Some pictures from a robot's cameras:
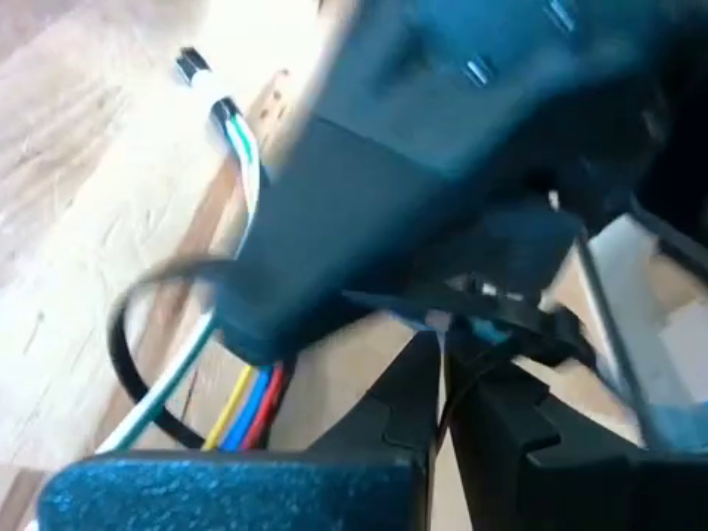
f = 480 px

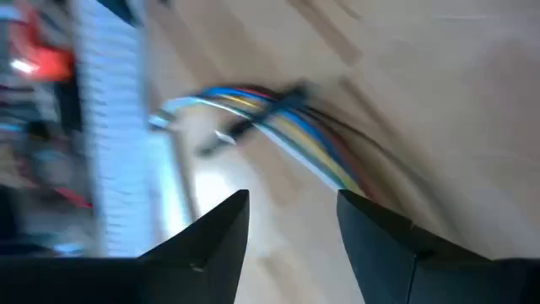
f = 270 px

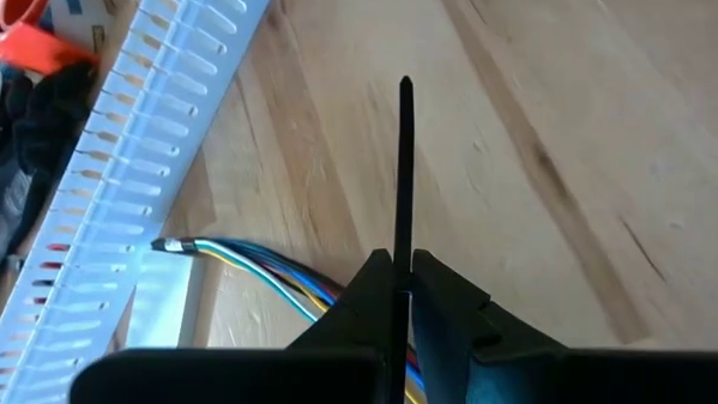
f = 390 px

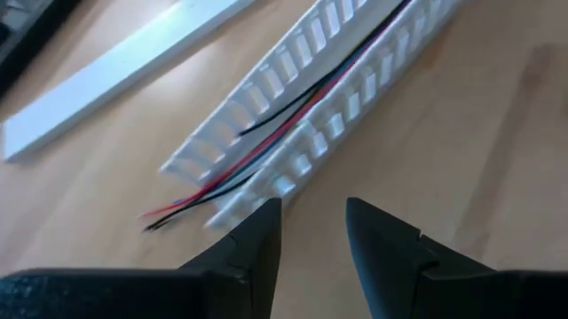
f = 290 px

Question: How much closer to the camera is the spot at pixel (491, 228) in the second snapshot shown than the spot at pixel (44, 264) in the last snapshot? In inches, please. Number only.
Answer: 3.4

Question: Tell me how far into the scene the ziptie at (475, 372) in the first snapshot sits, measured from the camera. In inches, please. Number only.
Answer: 3.1

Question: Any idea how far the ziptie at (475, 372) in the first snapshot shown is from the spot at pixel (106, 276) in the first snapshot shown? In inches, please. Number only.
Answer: 4.7

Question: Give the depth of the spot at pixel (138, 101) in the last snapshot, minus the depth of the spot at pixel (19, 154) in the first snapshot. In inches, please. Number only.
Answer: 3.4

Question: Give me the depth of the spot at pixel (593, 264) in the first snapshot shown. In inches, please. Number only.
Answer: 13.1

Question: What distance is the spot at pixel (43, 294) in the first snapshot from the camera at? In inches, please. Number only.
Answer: 5.5

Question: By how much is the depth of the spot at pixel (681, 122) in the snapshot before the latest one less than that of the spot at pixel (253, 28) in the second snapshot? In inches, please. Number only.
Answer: 3.0

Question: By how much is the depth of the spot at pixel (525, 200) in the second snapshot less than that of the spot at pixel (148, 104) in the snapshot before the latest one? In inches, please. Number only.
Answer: 4.2

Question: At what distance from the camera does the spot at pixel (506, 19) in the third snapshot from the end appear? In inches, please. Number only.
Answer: 4.3

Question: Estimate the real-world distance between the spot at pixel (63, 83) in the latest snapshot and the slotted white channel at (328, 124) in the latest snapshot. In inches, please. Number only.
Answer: 10.7

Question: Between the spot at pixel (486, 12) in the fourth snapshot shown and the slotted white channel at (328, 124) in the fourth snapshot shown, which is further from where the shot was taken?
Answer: spot at pixel (486, 12) in the fourth snapshot shown

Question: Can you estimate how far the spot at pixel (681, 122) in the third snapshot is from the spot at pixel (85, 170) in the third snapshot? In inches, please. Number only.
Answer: 12.4

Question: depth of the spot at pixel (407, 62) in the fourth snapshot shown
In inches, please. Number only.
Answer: 7.1

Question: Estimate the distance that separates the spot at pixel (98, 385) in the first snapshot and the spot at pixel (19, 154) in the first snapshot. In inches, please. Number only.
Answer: 3.3

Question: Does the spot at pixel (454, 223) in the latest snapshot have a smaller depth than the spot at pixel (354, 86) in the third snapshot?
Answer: Yes.

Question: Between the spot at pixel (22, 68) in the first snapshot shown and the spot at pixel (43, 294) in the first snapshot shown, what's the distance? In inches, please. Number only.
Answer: 3.8

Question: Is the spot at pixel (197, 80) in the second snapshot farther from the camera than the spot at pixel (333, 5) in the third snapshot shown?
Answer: Yes.

